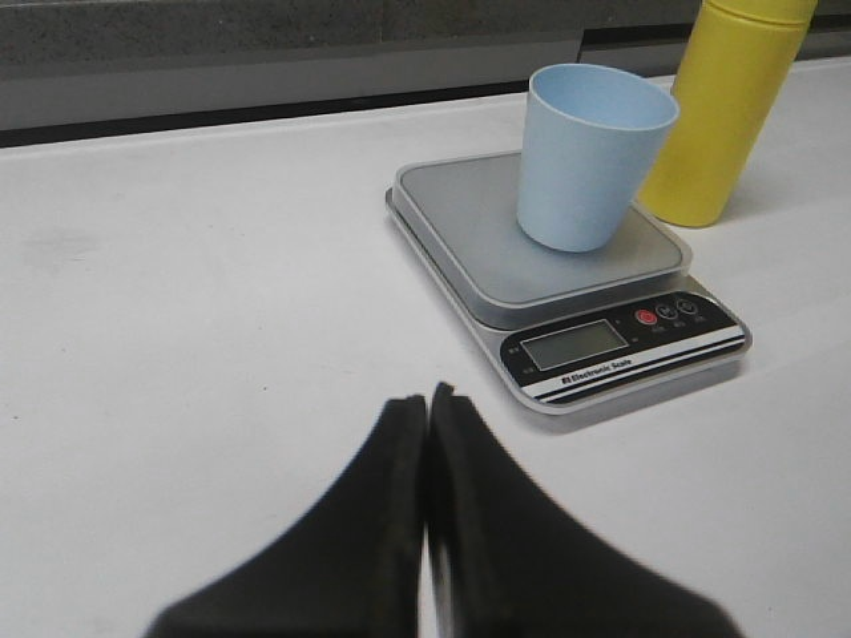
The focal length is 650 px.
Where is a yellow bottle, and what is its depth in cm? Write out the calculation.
Location: (742, 47)
Endpoints: (674, 84), (763, 119)
Apparent size = sqrt((763 - 674)^2 + (119 - 84)^2) = 96 px
True size ≈ 5.9 cm
Distance = focal length * true size / apparent size = 650 * 5.9 / 96 = 39.9 cm
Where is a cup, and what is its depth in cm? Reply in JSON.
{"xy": [621, 132], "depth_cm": 30.6}
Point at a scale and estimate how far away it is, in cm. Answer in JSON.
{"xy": [577, 328], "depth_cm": 34.7}
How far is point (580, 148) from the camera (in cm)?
31.7
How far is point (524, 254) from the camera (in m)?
0.367
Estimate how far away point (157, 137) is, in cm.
49.5
